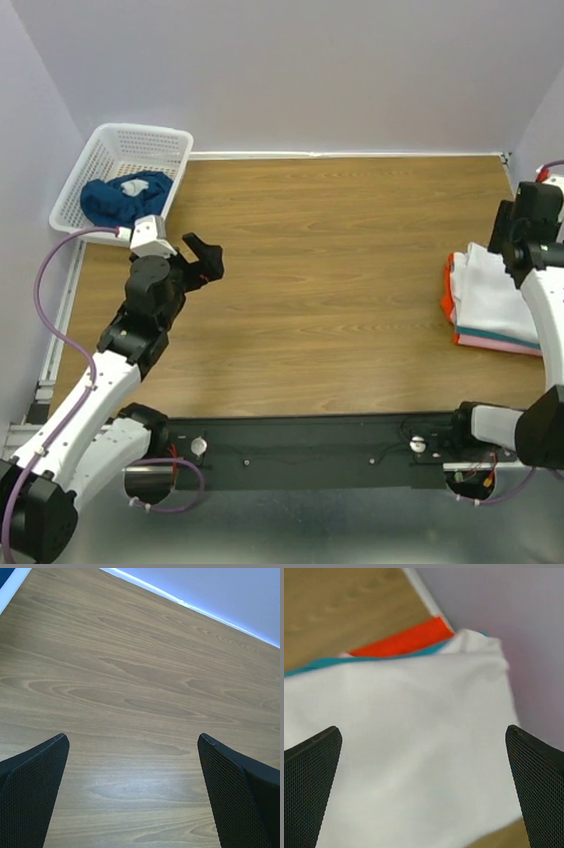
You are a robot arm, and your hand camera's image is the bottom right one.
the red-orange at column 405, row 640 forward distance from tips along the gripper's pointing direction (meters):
0.185
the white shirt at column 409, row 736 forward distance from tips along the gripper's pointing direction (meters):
0.063
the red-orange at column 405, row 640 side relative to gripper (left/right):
left
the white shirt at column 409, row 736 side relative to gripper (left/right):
left
